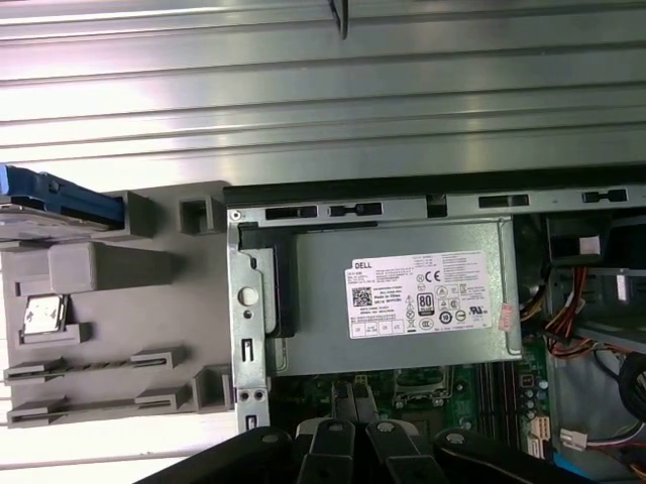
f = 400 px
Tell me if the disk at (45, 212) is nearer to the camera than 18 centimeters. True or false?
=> false
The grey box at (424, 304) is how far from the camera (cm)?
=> Estimated at 21.6 centimeters.
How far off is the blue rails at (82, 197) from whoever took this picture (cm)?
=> The camera is 27.7 centimeters from the blue rails at (82, 197).
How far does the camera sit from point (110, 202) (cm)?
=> I'd estimate 31.5 centimeters.
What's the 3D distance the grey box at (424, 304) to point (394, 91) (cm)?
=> I get 24.6 centimeters.
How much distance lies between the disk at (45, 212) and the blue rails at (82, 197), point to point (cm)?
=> It's about 3.4 centimeters.
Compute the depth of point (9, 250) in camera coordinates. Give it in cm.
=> Depth: 34.6 centimeters.
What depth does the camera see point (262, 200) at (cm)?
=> Maybe 20.7 centimeters.
